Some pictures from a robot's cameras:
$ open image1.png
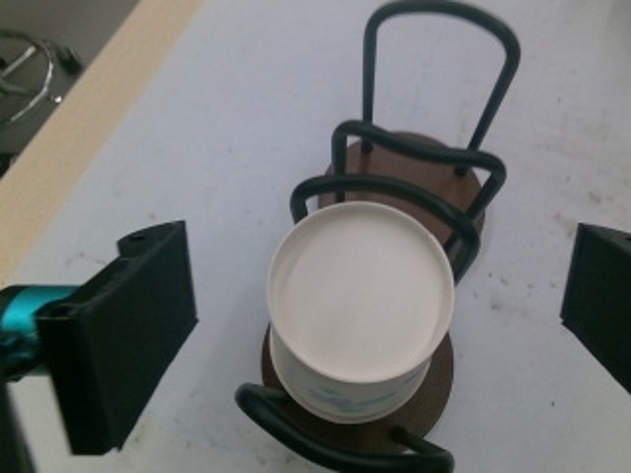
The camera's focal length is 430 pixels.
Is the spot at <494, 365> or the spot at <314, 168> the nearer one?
The spot at <494, 365>
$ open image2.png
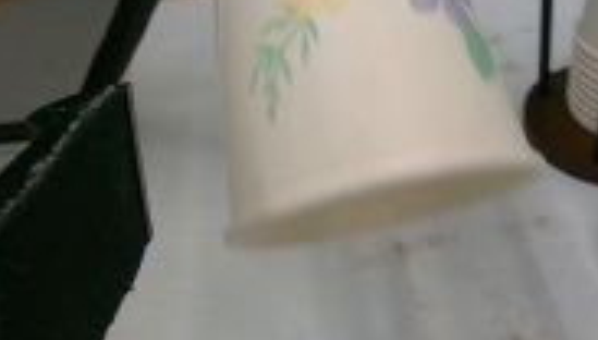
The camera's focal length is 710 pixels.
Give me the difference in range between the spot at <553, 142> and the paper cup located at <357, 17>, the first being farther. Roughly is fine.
225 mm
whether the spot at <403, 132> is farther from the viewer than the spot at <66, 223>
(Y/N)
Y
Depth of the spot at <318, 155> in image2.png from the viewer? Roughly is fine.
126 mm
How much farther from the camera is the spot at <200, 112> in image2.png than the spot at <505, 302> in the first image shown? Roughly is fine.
180 mm
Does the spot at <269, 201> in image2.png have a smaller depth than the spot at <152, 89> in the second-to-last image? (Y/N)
Y
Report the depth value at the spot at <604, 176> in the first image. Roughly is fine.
283 mm
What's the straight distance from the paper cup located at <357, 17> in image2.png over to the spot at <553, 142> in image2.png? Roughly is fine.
256 mm
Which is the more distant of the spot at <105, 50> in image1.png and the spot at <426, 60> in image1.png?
The spot at <105, 50> in image1.png
